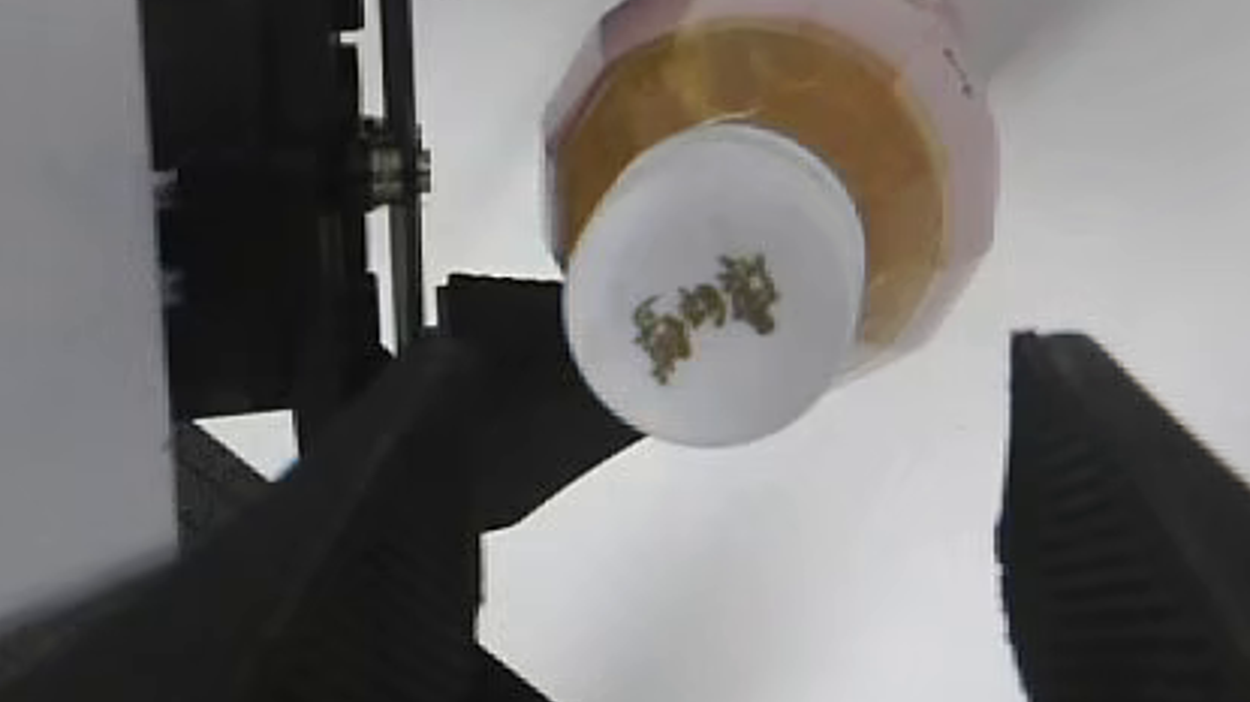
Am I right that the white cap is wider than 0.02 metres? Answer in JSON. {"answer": true}
